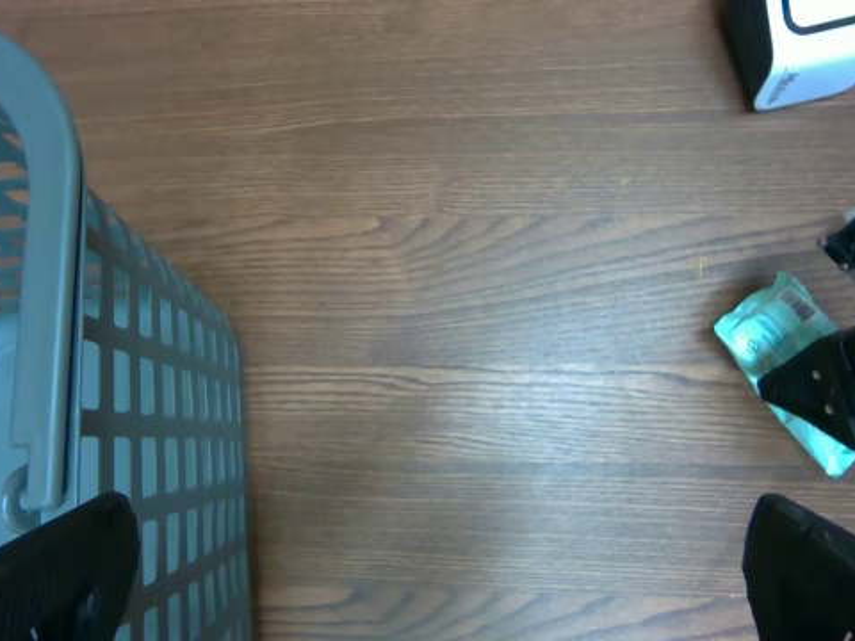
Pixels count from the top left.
camera to the grey basket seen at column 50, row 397 distance pls
A rough figure will do. Use a full sentence.
The grey basket sits 167 mm from the camera.
What direction, left or right, puts the gripper in line with the teal plastic packet? Use a full sentence.
Measured against the claw, the teal plastic packet lies right.
To get my fingers lined up with the grey basket, which way and how far do I move sideways? A rough figure will do. Use a full sentence.
The horizontal offset in the image from the tool tip to the grey basket is 110 mm to the left.
fingertips to the teal plastic packet, forward component along the approach axis only? A rough figure will do. Use a full sentence.
Along the gripper's pointing direction, the teal plastic packet lies ahead of the fingertips by 288 mm.
